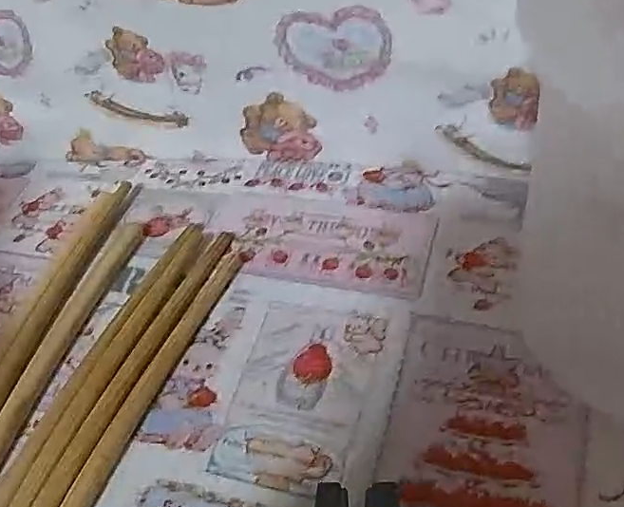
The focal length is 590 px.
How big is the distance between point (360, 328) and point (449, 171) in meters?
0.07

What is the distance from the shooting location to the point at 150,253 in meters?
0.20

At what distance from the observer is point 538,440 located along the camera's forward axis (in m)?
0.14

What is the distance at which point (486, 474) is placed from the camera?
0.436ft

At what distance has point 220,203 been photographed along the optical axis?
0.21 m

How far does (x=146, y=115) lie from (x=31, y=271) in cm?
7.3

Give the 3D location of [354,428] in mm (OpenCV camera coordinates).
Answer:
(11, 45, 146)

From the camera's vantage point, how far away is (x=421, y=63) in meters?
0.17

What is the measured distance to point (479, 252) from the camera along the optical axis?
18.1cm

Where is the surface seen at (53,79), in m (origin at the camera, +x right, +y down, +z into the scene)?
(-0.102, -0.072, 0.209)

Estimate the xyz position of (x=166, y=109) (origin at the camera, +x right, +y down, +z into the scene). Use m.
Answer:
(-0.055, -0.056, 0.213)

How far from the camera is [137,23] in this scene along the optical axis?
18.3cm

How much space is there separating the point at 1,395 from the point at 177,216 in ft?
0.29

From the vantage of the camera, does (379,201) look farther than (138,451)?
Yes

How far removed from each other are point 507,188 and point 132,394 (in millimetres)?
141

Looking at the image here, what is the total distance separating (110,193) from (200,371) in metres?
0.09

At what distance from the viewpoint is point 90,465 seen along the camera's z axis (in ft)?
0.47

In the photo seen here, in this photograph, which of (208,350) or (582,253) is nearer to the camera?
(582,253)

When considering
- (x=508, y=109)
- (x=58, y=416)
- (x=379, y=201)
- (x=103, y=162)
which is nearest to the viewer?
(x=58, y=416)

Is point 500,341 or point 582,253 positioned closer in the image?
point 582,253

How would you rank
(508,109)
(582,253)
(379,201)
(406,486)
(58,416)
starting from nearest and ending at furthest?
(582,253) → (406,486) → (58,416) → (508,109) → (379,201)

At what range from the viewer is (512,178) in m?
0.20

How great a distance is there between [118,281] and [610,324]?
6.03 inches
